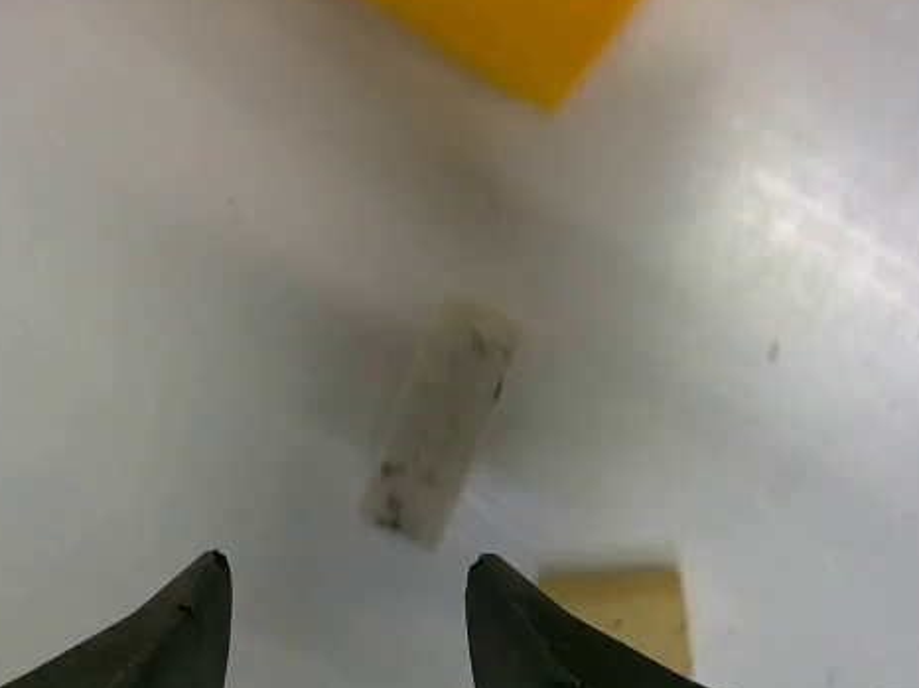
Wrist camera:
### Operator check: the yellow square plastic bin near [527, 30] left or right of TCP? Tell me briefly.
Right for the yellow square plastic bin.

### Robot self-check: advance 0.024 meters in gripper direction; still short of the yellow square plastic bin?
yes

